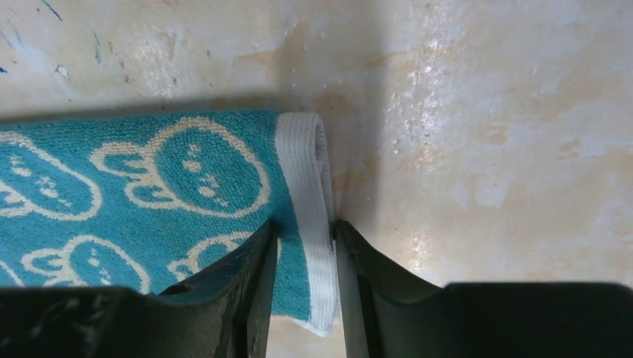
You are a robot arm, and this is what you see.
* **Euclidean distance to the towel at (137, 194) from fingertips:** 7.7 centimeters
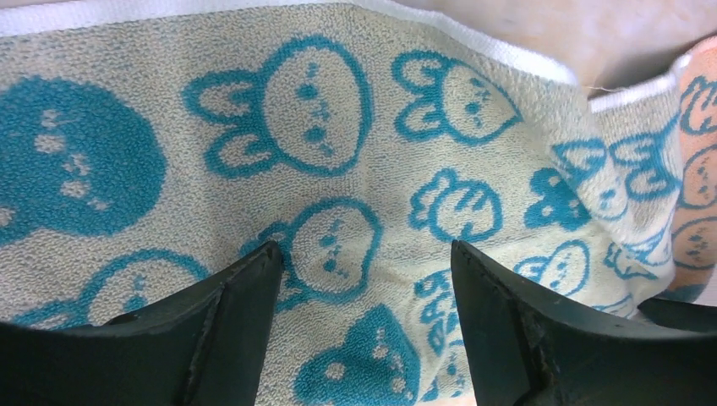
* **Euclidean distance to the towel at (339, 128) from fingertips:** 5.0 centimeters
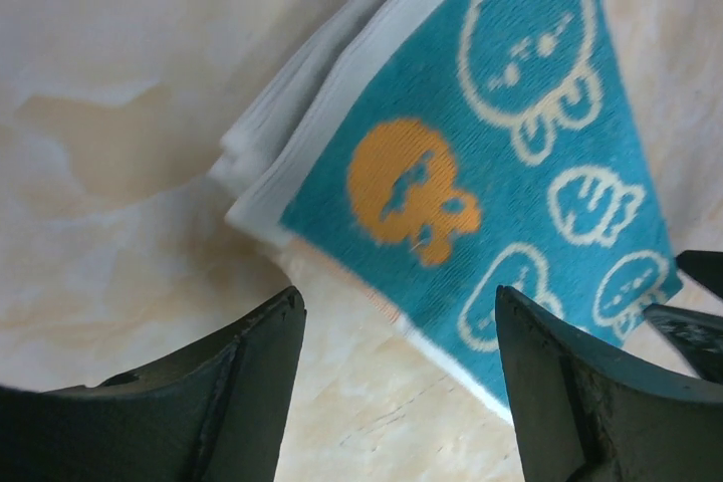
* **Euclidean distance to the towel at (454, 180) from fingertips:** 4.6 centimeters
